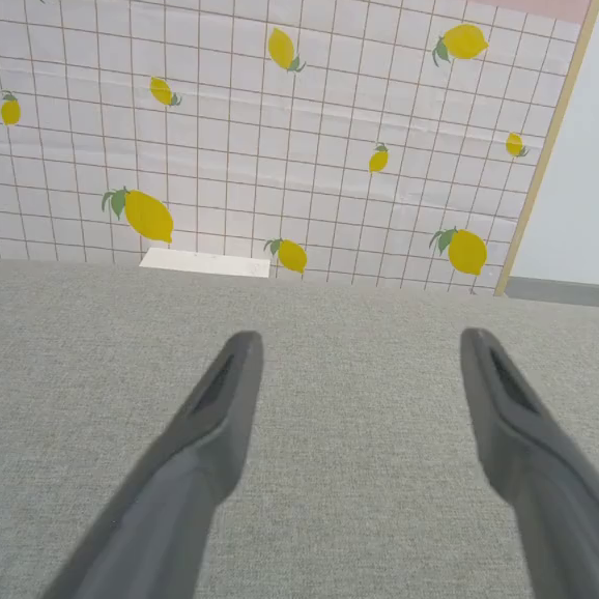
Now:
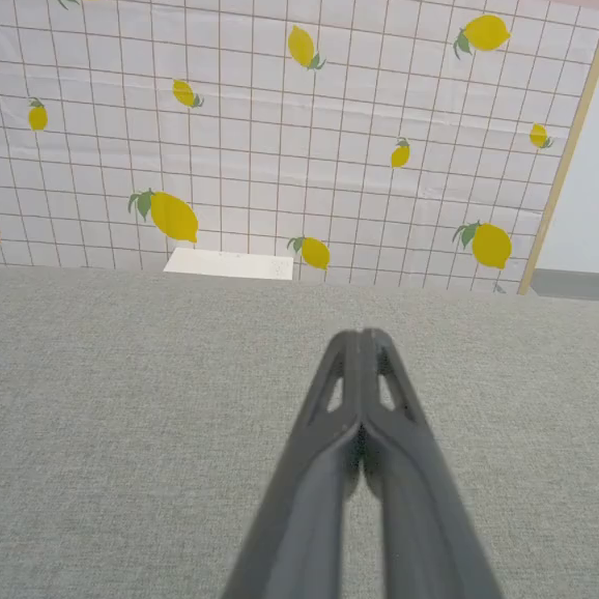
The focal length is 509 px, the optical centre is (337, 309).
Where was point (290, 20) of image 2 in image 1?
[271, 22]
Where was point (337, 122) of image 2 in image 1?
[316, 125]
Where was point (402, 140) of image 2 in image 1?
[381, 145]
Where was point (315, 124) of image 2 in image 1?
[294, 127]
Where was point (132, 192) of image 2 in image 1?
[106, 190]
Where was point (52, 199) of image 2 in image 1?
[23, 195]
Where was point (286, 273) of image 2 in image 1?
[262, 274]
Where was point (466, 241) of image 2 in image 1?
[443, 247]
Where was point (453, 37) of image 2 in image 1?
[432, 45]
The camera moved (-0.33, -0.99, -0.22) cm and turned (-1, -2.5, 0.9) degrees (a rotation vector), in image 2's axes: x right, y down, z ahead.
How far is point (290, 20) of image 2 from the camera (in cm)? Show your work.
In image 1: (271, 22)
Lens distortion: small
With the camera's turn undone = (271, 22) rotated by (1, 2.5, -0.9) degrees = (288, 13)
Shift in y = 13 - 20 = -7 px, too small to triangulate
Depth by eye ~ 75.7 cm
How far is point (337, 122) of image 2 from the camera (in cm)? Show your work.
In image 1: (316, 125)
Lens distortion: small
With the camera's turn undone = (316, 125) rotated by (1, 2.5, -0.9) degrees = (335, 115)
Shift in y = 115 - 122 = -7 px, too small to triangulate
Depth by eye ~ 83.8 cm
